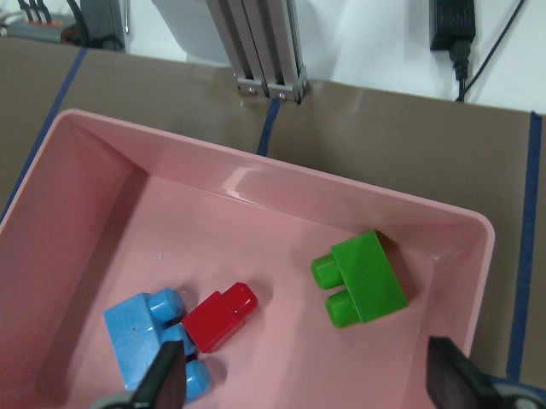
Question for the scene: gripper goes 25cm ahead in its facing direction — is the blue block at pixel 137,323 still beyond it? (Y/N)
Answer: N.
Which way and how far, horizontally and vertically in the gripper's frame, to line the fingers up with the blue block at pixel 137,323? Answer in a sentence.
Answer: In the gripper's frame, pointing the fingers straight at the blue block at pixel 137,323 calls for a shift of 12.3cm to the left and 5.6cm down.
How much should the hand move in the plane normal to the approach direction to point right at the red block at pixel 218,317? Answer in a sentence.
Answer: Aligning the claw with the red block at pixel 218,317 in the gripper's own frame takes 5.6cm to the left and 4.6cm down.
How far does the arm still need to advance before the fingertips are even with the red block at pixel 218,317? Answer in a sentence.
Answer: The approach-axis offset between the TCP and the red block at pixel 218,317 is 14.3cm.
